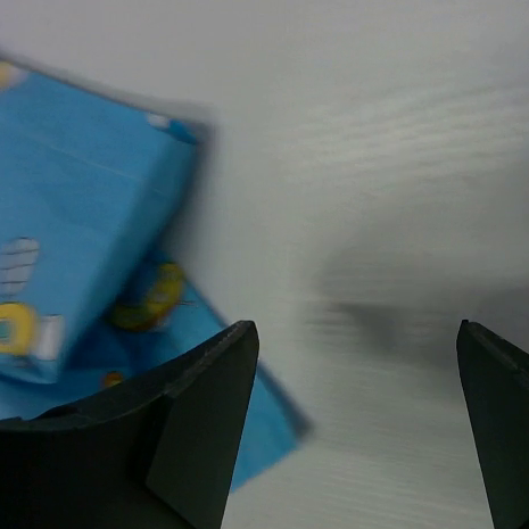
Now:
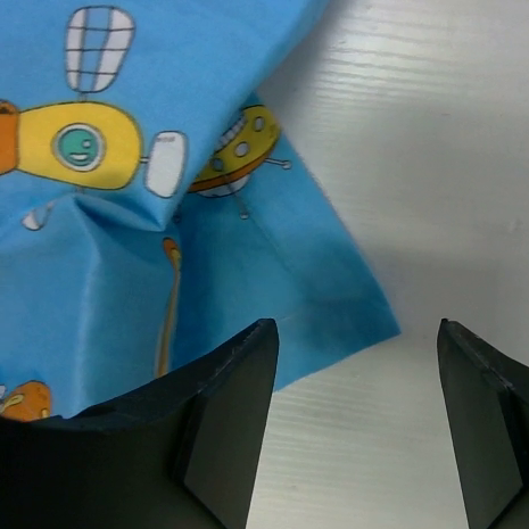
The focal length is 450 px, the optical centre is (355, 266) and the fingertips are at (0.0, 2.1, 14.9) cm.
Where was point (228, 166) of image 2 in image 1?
[152, 311]
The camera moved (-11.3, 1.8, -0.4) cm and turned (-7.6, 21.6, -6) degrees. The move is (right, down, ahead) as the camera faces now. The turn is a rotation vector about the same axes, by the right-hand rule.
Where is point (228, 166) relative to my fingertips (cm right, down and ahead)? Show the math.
In image 1: (152, 311)
Lens distortion: small
Corrected for the turn = (152, 311) rotated by (7.6, -21.6, 6) degrees = (-110, 216)
Shift in x = -110 - 228 = -338 px
Pixels from centre = -110 - 355 = -465 px
Depth = (focal length * move right - pixels from centre * move ahead) / shift = (450 * (-11.3) - (-465) * (-0.4)) / (-338) = (-5085 - 186) / (-338) = -5271 / (-338) = 15.6 cm
Right of the camera = (x - centre x) * depth / focal length = (228 - 355) * 15.6 / 450 = -4.4 cm
Down from the camera = (y - centre y) * depth / focal length = (166 - 266) * 15.6 / 450 = -3.5 cm
From the fingertips = (right, down, depth) - fingertips = (-4.4, -3.5, 15.6) - (0.0, 2.1, 14.9) = (-4.4, -5.6, 0.7) cm
Between the fingers? no
